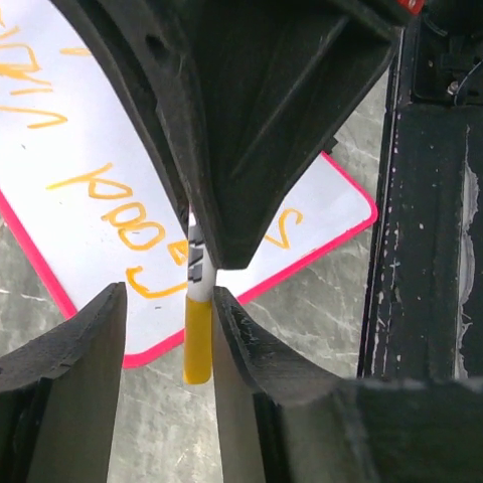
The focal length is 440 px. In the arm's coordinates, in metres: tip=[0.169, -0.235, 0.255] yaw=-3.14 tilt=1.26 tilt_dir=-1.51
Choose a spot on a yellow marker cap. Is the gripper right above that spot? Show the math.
Yellow marker cap: pixel (198, 309)
Spot straight below the gripper: (229, 365)
Offset right in the picture ≈ 0.009 m (measured in the arm's xy plane; from this camera angle, the point appears left of the landing spot)
Offset up in the picture ≈ -0.004 m
Picture right, in the arm's axes = (cos(yaw), sin(yaw)) = (cos(-3.14), sin(-3.14)) = (-1.000, -0.002)
Picture up, in the arm's axes = (-sin(yaw), cos(yaw)) = (0.002, -1.000)
Move = offset right × picture right + offset up × picture up = 0.009 × (-1.000, -0.002) + (-0.004) × (0.002, -1.000) = (-0.009, 0.004) m
Goal = tip + move = (0.169, -0.235) + (-0.009, 0.004) = (0.160, -0.231) m
Distance to move = √((-0.009)² + 0.004²) = 0.010 m
Lined up (within 0.02 m)? 0.010 < 0.02, so yes
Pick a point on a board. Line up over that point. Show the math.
Board: pixel (5, 67)
Spot straight below the gripper: (229, 365)
Offset right in the picture ≈ -0.150 m
Offset up in the picture ≈ 0.201 m
Picture right, in the arm's axes = (cos(yaw), sin(yaw)) = (cos(-3.14), sin(-3.14)) = (-1.000, -0.002)
Picture up, in the arm's axes = (-sin(yaw), cos(yaw)) = (0.002, -1.000)
Move = offset right × picture right + offset up × picture up = -0.150 × (-1.000, -0.002) + 0.201 × (0.002, -1.000) = (0.150, -0.201) m
Goal = tip + move = (0.169, -0.235) + (0.150, -0.201) = (0.319, -0.436) m
Distance to move = √(0.150² + (-0.201)²) = 0.251 m
Lined up to begin with (within 0.02 m)? 0.251 ≥ 0.02, so no
